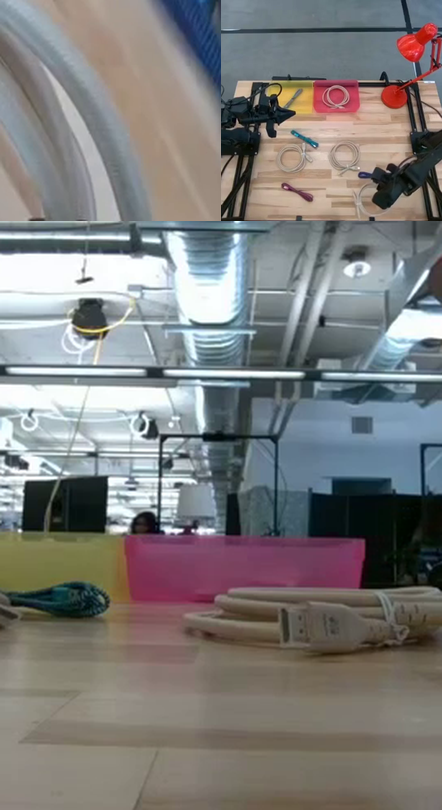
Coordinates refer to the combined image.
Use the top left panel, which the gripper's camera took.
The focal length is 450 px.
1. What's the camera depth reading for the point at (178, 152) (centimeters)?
about 20.7 cm
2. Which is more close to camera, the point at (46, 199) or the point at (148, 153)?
the point at (46, 199)
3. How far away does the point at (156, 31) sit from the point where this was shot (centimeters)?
about 20.2 cm
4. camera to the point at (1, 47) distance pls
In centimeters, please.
about 9.2 cm
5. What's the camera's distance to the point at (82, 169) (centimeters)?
about 10.3 cm
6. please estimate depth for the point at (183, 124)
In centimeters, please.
about 20.5 cm
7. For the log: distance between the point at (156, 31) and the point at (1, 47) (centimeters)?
about 11.9 cm
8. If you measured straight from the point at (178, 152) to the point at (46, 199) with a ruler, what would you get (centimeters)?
about 12.4 cm
